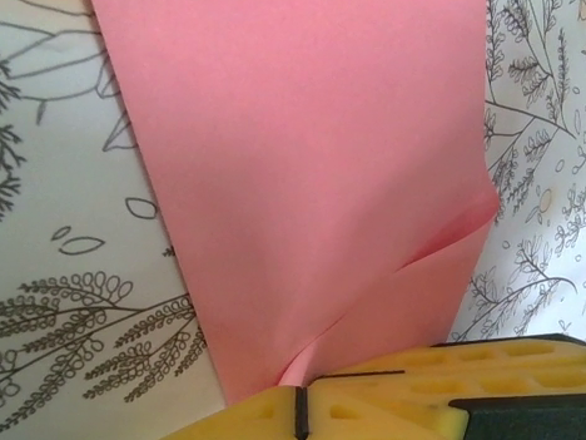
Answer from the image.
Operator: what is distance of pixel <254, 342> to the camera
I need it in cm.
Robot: 9.6
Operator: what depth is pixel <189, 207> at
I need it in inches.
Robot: 3.2
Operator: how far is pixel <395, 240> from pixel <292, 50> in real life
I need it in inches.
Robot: 2.1
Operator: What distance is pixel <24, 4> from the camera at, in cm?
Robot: 5.9
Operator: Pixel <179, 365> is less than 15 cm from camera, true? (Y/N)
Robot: Y
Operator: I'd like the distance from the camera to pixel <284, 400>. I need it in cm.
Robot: 8.3
